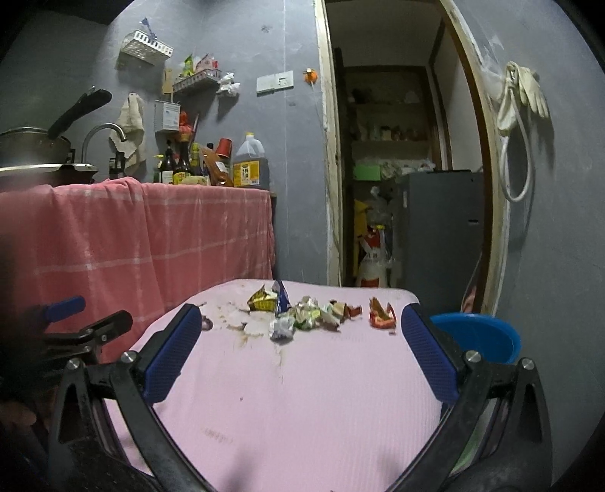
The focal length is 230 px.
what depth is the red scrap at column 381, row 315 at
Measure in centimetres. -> Somewhere near 32.3 centimetres.
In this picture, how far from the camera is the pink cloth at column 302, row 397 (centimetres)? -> 19.5 centimetres from the camera.
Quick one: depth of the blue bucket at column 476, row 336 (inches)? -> It's 16.8 inches away.
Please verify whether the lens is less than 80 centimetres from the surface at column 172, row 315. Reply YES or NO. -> YES.
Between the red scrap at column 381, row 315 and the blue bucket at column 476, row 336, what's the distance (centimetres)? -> It comes to 37.2 centimetres.
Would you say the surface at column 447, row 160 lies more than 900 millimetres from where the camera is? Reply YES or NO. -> YES.
